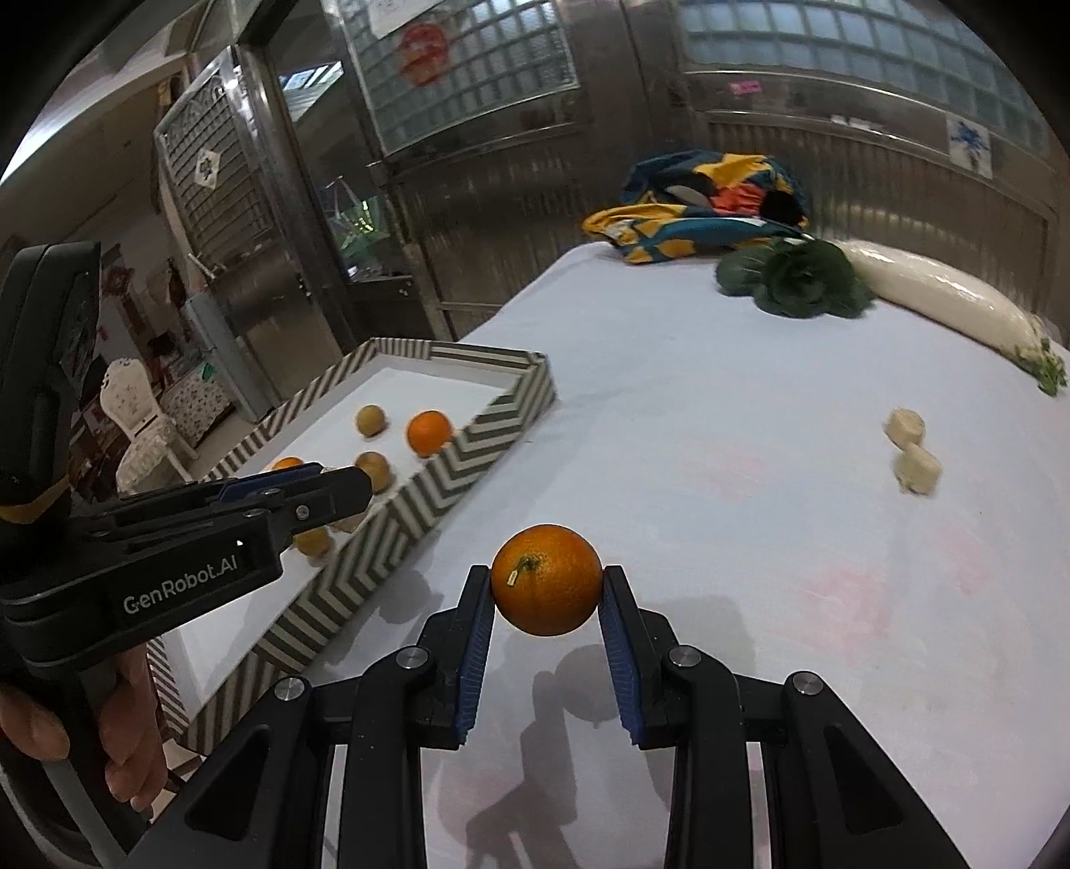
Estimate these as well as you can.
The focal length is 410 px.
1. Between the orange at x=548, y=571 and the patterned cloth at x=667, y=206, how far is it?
~52.7 centimeters
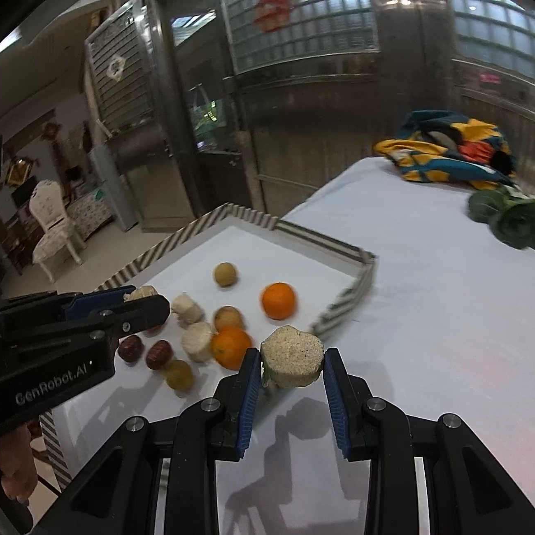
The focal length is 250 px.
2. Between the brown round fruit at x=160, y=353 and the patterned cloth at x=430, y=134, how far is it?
~65.6 centimeters
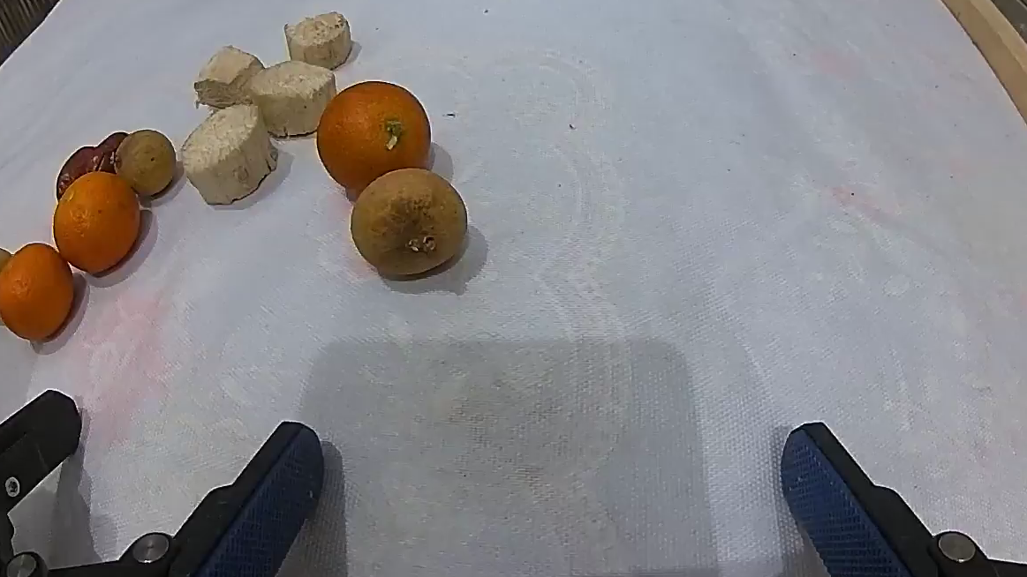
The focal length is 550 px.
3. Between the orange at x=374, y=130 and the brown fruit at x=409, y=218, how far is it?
~3.1 centimeters
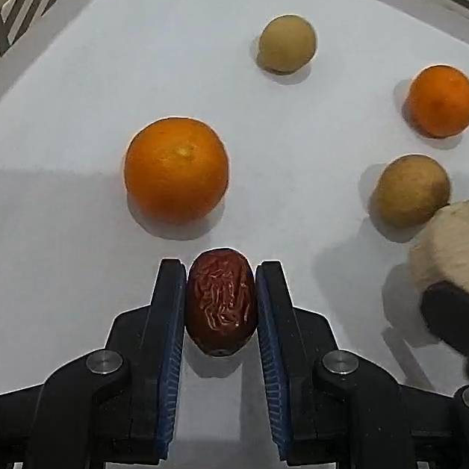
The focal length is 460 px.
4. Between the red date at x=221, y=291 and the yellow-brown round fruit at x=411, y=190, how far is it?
~7.7 centimeters
